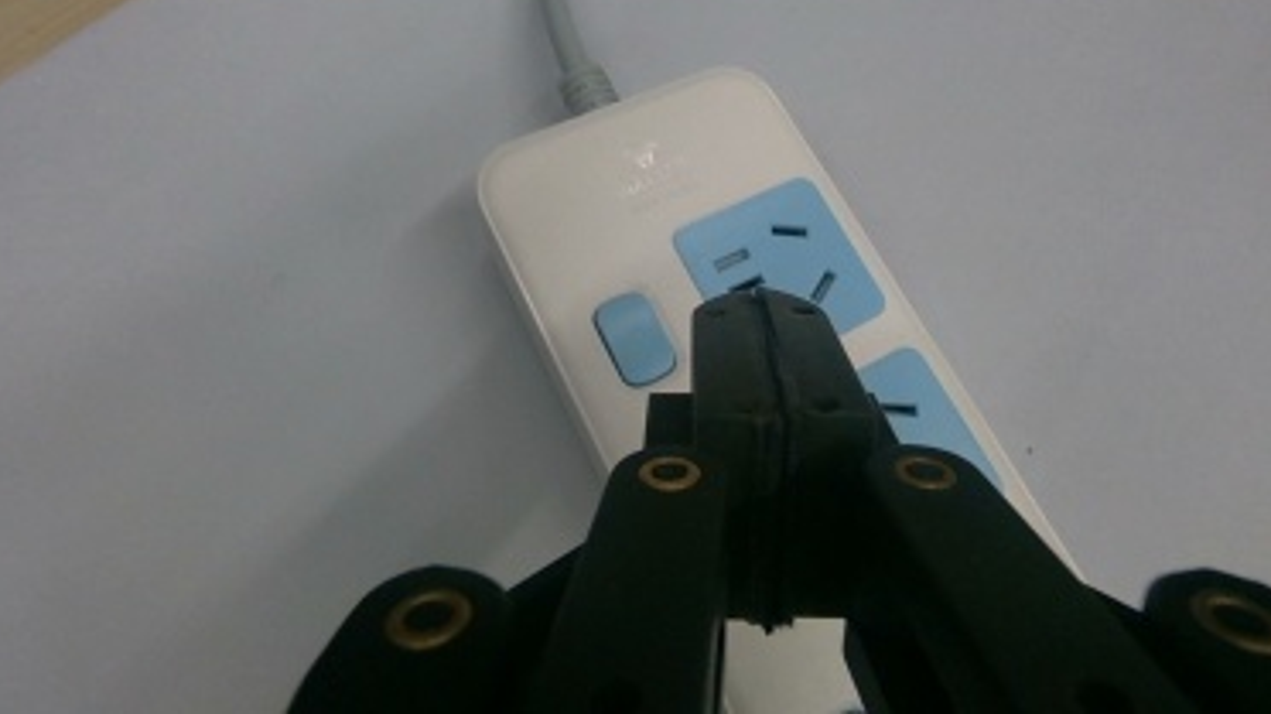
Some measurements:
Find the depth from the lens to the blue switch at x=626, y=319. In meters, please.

0.143 m.

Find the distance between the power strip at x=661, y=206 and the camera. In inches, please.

6.0 in.

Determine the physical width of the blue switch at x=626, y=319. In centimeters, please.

1.1 cm.

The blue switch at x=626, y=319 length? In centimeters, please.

1.7 cm.

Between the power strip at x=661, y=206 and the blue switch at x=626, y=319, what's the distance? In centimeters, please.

2.5 cm.

